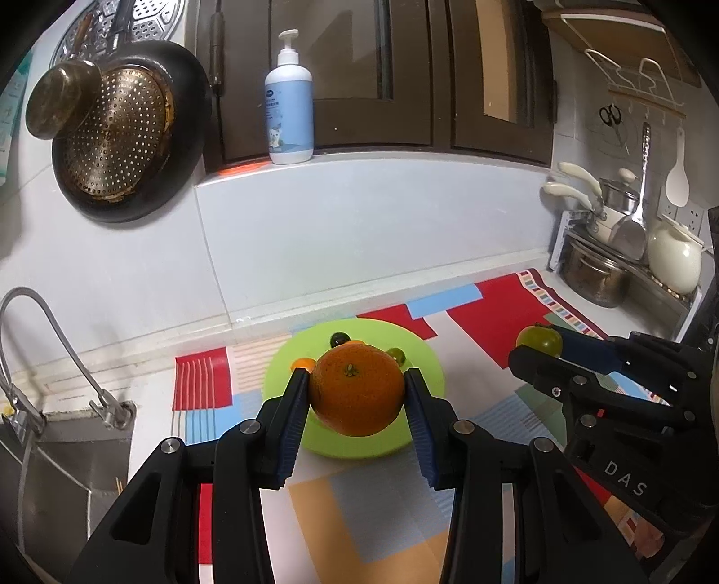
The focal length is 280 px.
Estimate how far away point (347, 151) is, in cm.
36.2
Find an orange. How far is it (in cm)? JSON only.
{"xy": [355, 382], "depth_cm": 9.7}
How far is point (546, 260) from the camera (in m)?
0.564
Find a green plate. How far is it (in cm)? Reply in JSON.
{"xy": [383, 335], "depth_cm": 38.9}
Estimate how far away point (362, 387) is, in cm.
9.7
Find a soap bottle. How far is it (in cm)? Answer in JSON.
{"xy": [288, 84], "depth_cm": 23.7}
